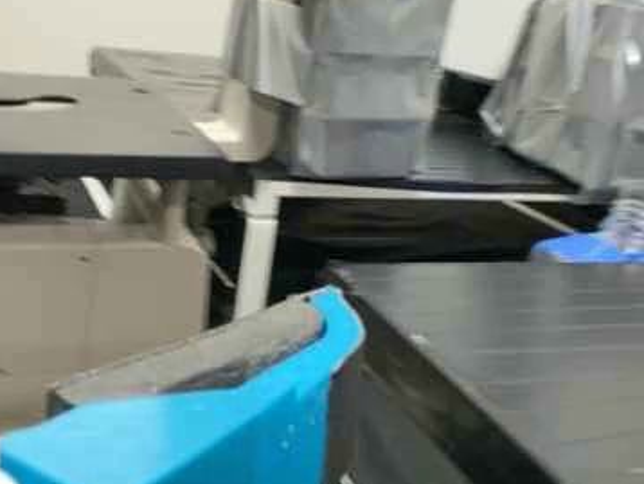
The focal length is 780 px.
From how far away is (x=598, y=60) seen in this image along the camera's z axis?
50.5 cm

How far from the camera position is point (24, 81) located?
445 millimetres

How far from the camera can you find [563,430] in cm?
23.9

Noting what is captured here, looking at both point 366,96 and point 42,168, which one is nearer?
point 42,168

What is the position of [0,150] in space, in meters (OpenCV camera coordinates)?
(-0.137, -0.039, 0.323)

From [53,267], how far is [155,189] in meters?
0.068

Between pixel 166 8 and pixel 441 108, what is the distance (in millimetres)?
578

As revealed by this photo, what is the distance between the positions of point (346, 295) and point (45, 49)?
948 mm

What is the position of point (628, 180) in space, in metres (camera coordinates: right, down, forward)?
(0.194, -0.040, 0.526)

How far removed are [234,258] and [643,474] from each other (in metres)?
0.286

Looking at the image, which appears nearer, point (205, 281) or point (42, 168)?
point (42, 168)

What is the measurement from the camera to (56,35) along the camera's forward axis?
3.634 feet

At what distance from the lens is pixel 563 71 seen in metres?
0.535

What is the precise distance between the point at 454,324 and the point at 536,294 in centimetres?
5.9

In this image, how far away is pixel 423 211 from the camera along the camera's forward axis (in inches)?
27.24

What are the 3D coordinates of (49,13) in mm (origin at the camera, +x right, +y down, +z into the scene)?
(-391, -330, 1090)

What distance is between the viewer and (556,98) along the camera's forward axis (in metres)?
0.541

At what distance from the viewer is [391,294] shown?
31.1 centimetres

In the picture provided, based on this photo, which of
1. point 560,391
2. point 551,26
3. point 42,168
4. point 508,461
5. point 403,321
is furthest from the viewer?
point 551,26

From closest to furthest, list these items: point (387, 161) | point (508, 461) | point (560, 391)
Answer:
point (508, 461), point (560, 391), point (387, 161)

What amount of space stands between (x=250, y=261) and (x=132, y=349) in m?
0.084

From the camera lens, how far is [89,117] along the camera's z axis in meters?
0.395

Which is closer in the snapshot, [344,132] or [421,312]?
[421,312]
